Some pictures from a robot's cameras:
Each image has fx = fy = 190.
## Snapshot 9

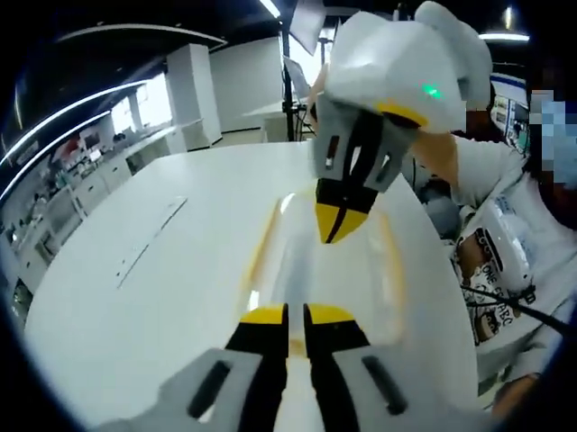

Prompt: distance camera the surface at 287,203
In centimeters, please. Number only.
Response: 38.4

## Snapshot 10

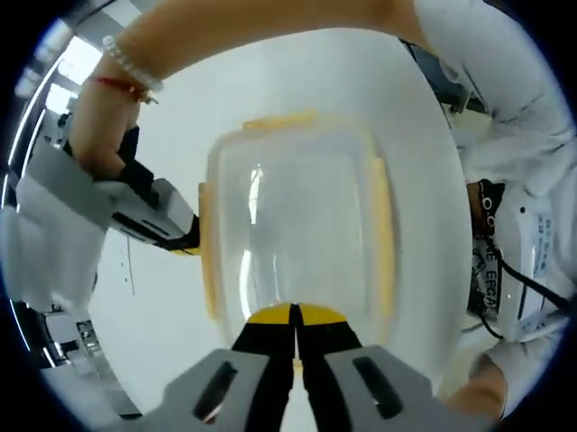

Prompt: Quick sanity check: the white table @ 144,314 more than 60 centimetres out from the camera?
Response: No

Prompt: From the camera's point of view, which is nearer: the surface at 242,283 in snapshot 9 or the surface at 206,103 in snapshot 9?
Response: surface at 242,283 in snapshot 9

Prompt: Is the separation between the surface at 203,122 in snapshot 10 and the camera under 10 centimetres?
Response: No

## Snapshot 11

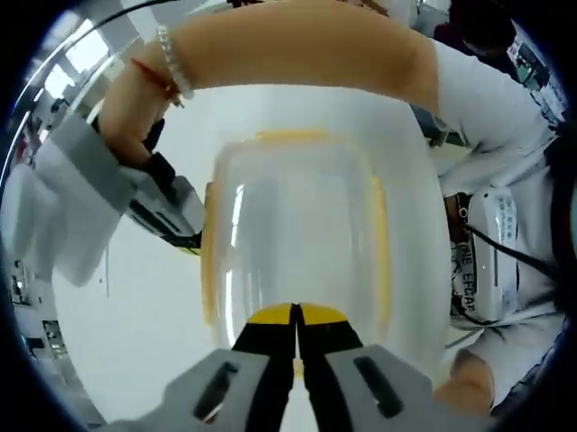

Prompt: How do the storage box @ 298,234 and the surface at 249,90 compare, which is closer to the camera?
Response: storage box @ 298,234

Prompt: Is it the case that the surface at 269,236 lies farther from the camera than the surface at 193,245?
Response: Yes

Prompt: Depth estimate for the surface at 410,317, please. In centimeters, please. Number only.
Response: 18.6

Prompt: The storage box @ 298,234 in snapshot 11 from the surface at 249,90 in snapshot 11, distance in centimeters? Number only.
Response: 27.8

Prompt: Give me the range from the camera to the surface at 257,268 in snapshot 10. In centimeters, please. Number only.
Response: 20.7

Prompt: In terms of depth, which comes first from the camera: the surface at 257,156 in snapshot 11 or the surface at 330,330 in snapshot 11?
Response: surface at 330,330 in snapshot 11

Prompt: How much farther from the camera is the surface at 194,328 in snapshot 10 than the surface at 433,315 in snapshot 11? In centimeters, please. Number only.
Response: 3.8

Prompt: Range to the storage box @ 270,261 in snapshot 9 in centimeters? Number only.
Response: 27.0

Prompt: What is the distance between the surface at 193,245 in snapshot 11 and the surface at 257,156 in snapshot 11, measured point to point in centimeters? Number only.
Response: 14.5

